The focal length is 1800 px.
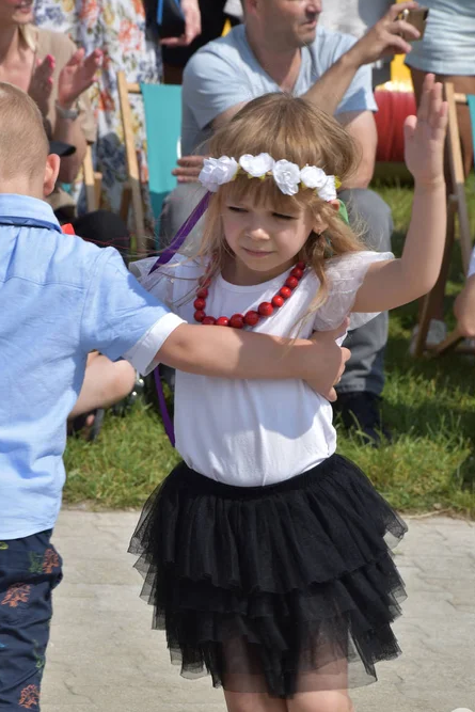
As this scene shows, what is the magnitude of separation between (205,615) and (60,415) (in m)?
0.50

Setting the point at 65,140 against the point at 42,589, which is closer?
the point at 42,589

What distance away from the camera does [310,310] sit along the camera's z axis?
361 cm

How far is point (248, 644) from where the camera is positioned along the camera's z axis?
143 inches

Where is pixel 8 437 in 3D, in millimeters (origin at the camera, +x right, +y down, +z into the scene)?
(-428, 151, 3365)

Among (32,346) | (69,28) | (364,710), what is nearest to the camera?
(32,346)

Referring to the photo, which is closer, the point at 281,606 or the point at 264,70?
the point at 281,606

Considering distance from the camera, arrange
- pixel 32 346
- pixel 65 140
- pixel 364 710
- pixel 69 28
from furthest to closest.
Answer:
1. pixel 69 28
2. pixel 65 140
3. pixel 364 710
4. pixel 32 346

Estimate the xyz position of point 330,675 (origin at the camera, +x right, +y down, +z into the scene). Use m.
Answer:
(0.18, 0.64, 3.59)

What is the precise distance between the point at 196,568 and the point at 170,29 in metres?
5.77

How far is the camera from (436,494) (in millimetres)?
6590

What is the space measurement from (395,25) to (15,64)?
168 cm

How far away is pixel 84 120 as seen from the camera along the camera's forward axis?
8.15 m

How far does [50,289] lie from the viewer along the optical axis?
131 inches

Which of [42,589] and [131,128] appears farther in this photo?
[131,128]

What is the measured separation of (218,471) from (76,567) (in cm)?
216

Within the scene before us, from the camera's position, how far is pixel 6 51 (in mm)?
7659

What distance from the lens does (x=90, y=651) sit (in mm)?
4950

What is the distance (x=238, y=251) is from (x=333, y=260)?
0.24 metres

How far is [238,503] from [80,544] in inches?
93.2

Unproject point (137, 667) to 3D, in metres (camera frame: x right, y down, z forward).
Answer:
(-0.27, 0.84, 4.84)

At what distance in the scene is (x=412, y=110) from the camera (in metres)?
14.8

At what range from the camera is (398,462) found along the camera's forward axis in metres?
6.75
